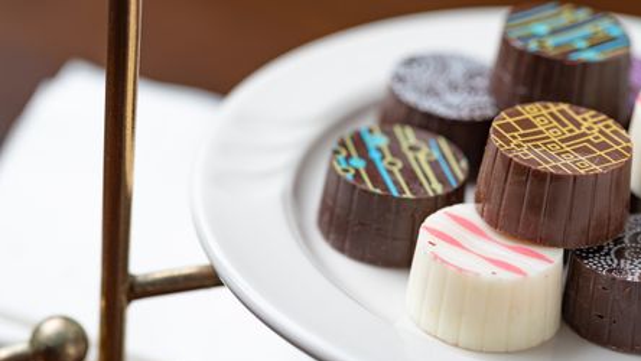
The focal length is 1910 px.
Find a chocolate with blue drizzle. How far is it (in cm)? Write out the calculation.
Pixel: (387, 191)
Edges: (331, 244), (443, 137)
Apparent span = sqrt((443 - 331)**2 + (244 - 137)**2) = 155 px
Actual span ~ 3.2 cm
Distance from the camera = focal length * actual span / apparent span = 1910 * 3.2 / 155 = 39.4 cm
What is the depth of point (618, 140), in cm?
38.1
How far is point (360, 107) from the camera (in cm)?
45.6
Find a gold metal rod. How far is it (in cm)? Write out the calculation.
Pixel: (172, 282)
Edges: (130, 288), (217, 275)
Apparent span = sqrt((217 - 130)**2 + (288 - 275)**2) = 88 px
Actual span ~ 1.8 cm
Distance from the camera = focal length * actual span / apparent span = 1910 * 1.8 / 88 = 39.1 cm
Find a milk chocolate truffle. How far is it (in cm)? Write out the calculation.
Pixel: (556, 175)
Edges: (482, 161), (630, 192)
Apparent span = sqrt((630 - 482)**2 + (192 - 161)**2) = 151 px
Actual span ~ 2.9 cm
Distance from the camera = focal length * actual span / apparent span = 1910 * 2.9 / 151 = 36.7 cm
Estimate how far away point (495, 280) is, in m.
0.362
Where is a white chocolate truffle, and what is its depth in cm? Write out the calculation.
Pixel: (482, 285)
Edges: (416, 250), (559, 322)
Apparent span = sqrt((559 - 416)**2 + (322 - 250)**2) = 160 px
Actual span ~ 3.1 cm
Distance from the camera = focal length * actual span / apparent span = 1910 * 3.1 / 160 = 37.0 cm
